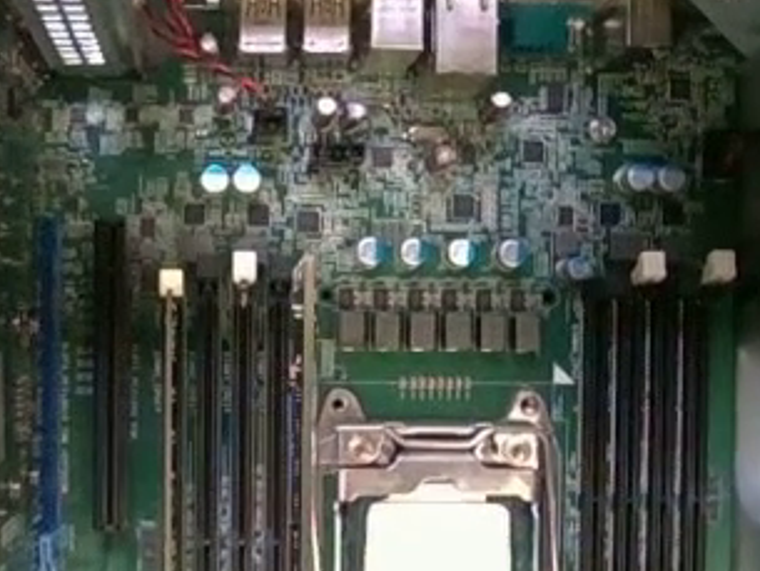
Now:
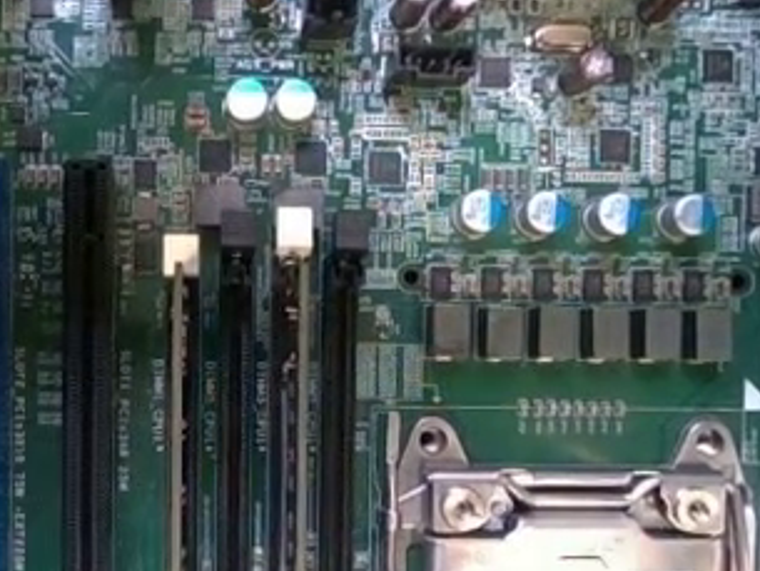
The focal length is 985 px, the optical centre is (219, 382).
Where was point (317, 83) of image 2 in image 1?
[262, 166]
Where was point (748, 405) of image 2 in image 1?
[556, 380]
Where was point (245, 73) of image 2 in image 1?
[214, 159]
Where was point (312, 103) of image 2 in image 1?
[259, 179]
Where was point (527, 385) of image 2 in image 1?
[404, 367]
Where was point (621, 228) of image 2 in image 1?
[465, 261]
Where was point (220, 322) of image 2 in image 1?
[198, 326]
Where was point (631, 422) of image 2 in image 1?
[475, 392]
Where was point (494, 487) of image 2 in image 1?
[381, 435]
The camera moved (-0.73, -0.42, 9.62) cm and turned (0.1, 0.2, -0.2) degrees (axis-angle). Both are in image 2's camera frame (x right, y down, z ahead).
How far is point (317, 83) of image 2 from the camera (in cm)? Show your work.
Same point in image 1: (262, 166)
Lens distortion: small
With the camera's turn undone = (262, 166) rotated by (-0.1, -0.2, 0.2) degrees = (259, 168)
Disparity in y = 168 − 83 = 85 px
Pixels from centre = 168 − 382 = -214 px
Depth = (focal length × move down − pixels from centre × move ahead) / disparity = (985 × (-0.42) − (-214) × 9.62) / 85 = (-413.7 − (-2058.68)) / 85 = 1644.98 / 85 = 19.4 cm
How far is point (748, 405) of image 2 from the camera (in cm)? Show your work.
Same point in image 1: (556, 380)
Lens distortion: small
With the camera's turn undone = (556, 380) rotated by (-0.1, -0.2, 0.2) degrees = (552, 383)
Disparity in x = 552 − 748 = -196 px
Pixels from centre = 552 − 219 = 333 px
Depth = (focal length × move right − pixels from centre × move ahead) / disparity = (985 × (-0.73) − 333 × 9.62) / (-196) = (-719.05 − 3203.46) / (-196) = -3922.51 / (-196) = 20.0 cm
